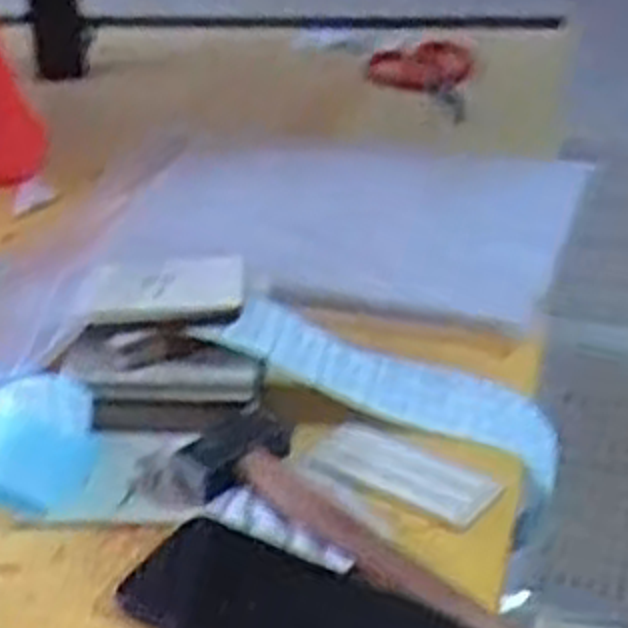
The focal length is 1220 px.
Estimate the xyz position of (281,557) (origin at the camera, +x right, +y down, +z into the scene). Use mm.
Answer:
(-16, 123, 616)

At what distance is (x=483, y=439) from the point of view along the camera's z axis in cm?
72.0

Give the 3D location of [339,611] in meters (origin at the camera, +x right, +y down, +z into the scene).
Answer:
(0.013, 0.148, 0.602)

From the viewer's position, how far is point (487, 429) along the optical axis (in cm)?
72.9

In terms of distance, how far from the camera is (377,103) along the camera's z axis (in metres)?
1.268

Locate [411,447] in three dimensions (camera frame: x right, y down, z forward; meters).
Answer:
(0.055, 0.077, 0.709)

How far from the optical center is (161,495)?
0.667m

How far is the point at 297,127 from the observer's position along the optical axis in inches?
54.13

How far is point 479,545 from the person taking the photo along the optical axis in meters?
0.653

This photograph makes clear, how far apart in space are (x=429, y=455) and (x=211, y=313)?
148 mm

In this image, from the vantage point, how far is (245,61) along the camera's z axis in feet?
4.306

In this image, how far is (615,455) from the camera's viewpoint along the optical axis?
1.071 m

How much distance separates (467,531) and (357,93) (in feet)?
2.303

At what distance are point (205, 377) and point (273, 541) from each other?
12.8 centimetres

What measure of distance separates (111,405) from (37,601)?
0.468 feet

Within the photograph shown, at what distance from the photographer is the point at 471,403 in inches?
29.36
